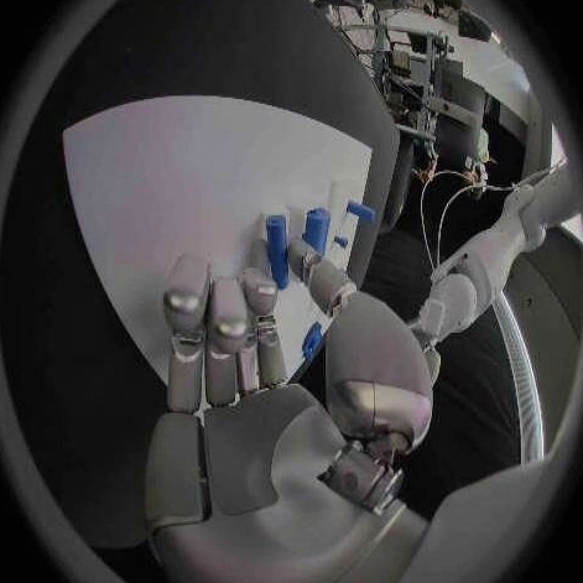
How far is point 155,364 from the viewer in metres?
0.093

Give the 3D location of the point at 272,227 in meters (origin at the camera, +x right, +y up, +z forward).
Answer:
(-0.014, 0.038, 0.119)

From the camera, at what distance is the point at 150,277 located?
7.5 cm

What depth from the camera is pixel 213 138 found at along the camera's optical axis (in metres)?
0.073

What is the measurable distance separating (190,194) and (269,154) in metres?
0.063

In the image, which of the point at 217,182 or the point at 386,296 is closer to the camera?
the point at 217,182

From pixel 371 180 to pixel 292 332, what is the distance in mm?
325

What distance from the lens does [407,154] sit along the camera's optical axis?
3.059ft

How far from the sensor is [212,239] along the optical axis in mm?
101

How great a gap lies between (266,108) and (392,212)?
5.081 ft

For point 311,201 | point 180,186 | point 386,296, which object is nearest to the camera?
point 180,186

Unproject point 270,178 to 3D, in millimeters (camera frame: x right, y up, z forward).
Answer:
(-16, 70, 118)

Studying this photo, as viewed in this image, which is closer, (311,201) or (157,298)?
(157,298)

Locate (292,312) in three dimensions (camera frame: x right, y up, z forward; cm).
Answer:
(0.2, -2.4, 23.7)

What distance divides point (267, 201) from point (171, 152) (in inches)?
3.07

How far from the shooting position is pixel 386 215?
126.2cm

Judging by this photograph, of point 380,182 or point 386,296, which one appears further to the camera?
point 386,296

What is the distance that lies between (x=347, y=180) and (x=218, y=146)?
0.201m

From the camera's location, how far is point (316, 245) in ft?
0.515

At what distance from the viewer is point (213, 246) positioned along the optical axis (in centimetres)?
10.4

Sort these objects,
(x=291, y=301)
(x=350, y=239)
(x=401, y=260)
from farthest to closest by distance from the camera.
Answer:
(x=401, y=260)
(x=350, y=239)
(x=291, y=301)

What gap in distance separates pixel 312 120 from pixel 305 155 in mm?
30

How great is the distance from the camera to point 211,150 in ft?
0.247
